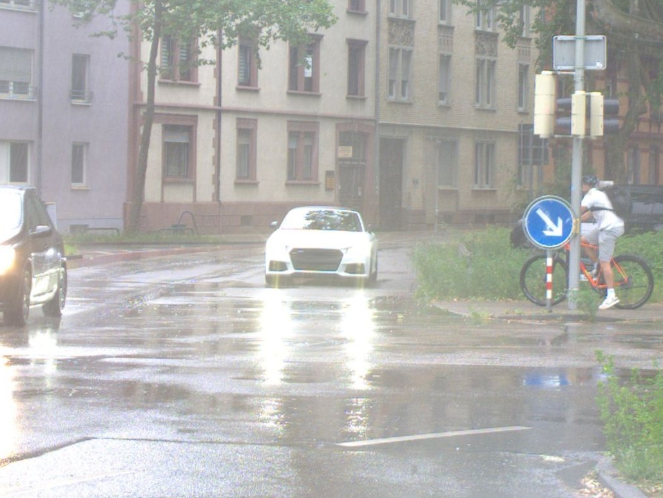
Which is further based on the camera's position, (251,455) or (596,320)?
(596,320)

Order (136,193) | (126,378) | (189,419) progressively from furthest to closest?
(136,193) > (126,378) > (189,419)

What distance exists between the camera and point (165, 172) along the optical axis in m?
67.7

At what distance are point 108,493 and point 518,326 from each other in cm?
1764

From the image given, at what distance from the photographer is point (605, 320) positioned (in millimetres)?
27219

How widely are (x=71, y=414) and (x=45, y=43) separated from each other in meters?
55.4

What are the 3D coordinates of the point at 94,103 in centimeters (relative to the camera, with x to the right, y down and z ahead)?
(-757, -462, 7034)

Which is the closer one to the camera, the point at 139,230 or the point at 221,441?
the point at 221,441

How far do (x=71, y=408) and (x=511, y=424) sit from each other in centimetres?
1436

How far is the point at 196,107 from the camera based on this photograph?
75.0m

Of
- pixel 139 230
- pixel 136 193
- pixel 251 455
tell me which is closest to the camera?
pixel 251 455

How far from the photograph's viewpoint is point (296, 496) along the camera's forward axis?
10.5m

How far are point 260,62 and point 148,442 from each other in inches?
2624

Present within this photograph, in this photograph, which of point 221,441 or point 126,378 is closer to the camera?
point 221,441

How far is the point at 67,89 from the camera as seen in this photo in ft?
227

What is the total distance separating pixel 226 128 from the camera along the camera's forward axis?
76515 mm

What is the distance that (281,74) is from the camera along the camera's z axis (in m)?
79.8

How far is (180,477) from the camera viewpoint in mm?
10923

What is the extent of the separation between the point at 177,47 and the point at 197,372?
2004 inches

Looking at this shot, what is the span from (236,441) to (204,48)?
6401 centimetres

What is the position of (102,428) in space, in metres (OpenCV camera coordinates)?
(-1.33, 1.03, 12.82)

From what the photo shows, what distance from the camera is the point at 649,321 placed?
27664mm

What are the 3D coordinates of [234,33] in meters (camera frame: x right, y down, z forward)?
(-2.80, -6.12, 63.23)
